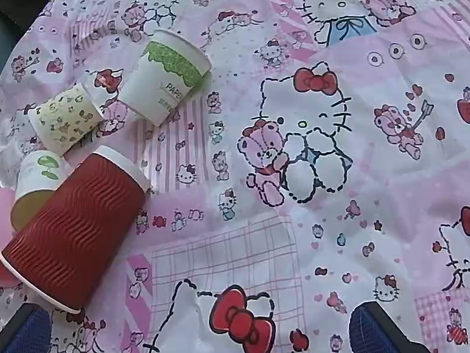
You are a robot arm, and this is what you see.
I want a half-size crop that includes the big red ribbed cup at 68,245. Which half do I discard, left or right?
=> right
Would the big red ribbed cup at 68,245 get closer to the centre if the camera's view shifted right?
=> no
